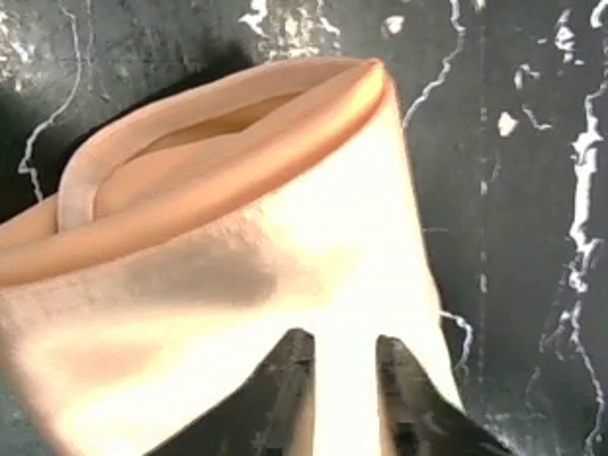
What is the distance between the camera and the spot at pixel 454,417?
[A] 9.7cm
[B] 6.1cm
-> A
Find the depth of the spot at pixel 532,384.
[A] 222.8cm
[B] 107.5cm
[C] 51.9cm
[D] 25.0cm
-> D
Not the pixel distance, the real one: how far is the spot at pixel 186,159 from the spot at pixel 452,173?
[A] 4.8cm
[B] 8.8cm
[C] 29.9cm
[D] 16.2cm
-> B
is the spot at pixel 98,59 closer than 9.6cm to the camera
[A] No
[B] Yes
-> A
Seen from the camera, which is farther off, the spot at pixel 186,159 or the spot at pixel 495,304?
[A] the spot at pixel 495,304
[B] the spot at pixel 186,159
-> A
For this image, determine the depth of the spot at pixel 607,245.
[A] 24.9cm
[B] 48.5cm
-> A
Tell me how far into the scene the spot at pixel 452,173 sits, measured from the camera.
[A] 20.5cm
[B] 43.3cm
-> A
